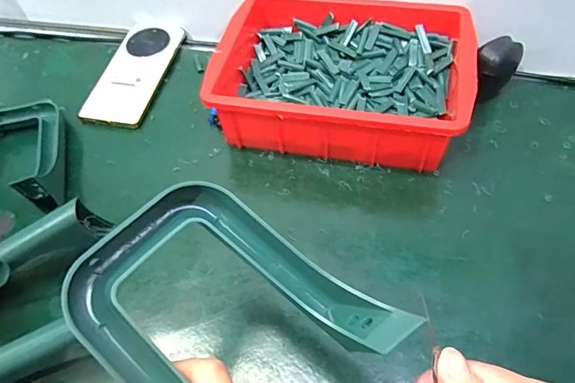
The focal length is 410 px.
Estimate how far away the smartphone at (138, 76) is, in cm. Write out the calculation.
Edges: (162, 23), (106, 124)
Actual size across the view ~ 14.0 cm
Apparent size = sqrt((162 - 106)**2 + (124 - 23)**2) = 115 px
Distance = focal length * actual size / apparent size = 410 * 14.0 / 115 = 49.9 cm
